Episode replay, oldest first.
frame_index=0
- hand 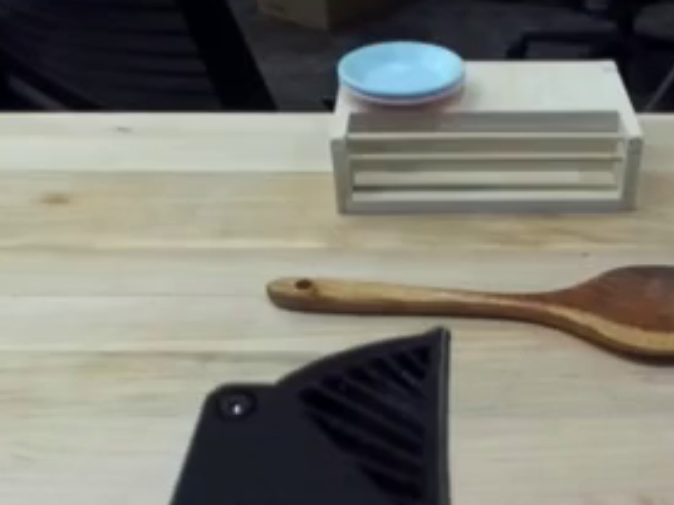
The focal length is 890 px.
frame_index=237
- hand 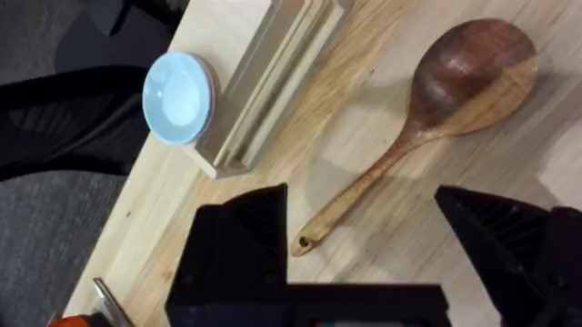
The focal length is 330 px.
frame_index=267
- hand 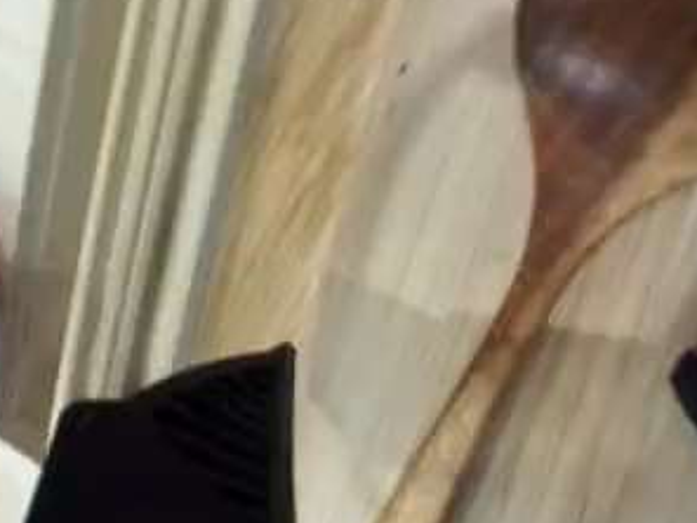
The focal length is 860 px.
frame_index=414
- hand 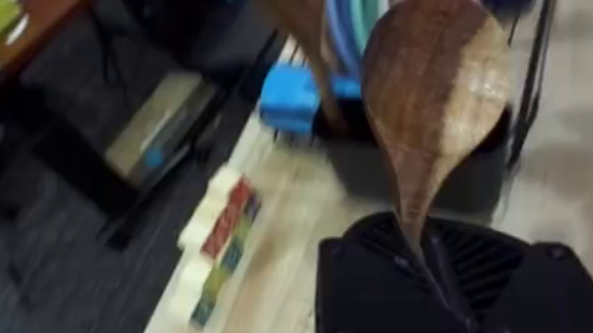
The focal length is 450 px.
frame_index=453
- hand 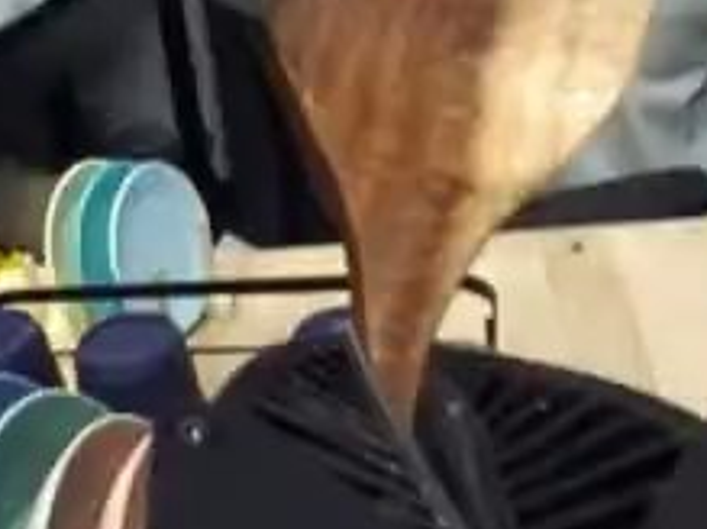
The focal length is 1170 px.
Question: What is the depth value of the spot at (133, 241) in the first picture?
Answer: 54.6 centimetres

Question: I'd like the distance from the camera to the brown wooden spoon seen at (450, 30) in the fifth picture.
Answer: 17.4 centimetres

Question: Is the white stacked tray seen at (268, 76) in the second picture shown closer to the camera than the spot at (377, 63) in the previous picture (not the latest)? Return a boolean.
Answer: false

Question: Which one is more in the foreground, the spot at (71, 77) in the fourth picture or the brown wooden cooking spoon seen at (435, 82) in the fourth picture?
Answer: the brown wooden cooking spoon seen at (435, 82) in the fourth picture

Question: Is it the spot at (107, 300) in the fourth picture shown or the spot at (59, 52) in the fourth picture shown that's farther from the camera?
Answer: the spot at (59, 52) in the fourth picture shown

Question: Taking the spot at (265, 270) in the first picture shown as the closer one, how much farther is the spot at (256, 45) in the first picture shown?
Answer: 261.0 centimetres

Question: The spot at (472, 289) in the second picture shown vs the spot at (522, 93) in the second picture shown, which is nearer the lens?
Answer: the spot at (522, 93) in the second picture shown

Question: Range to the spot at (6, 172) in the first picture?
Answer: 62.6 centimetres

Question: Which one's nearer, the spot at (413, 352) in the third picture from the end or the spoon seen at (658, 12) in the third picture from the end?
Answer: the spoon seen at (658, 12) in the third picture from the end

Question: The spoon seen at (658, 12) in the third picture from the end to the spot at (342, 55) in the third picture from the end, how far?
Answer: 8.6 centimetres

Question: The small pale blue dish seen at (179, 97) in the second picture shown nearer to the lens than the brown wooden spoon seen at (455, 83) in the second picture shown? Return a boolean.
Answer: false

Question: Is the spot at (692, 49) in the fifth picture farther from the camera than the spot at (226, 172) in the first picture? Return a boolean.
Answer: true

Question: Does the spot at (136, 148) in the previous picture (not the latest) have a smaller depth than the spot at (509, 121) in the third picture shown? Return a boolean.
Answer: false

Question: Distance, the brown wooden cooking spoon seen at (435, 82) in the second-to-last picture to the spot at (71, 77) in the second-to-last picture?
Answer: 277.9 centimetres

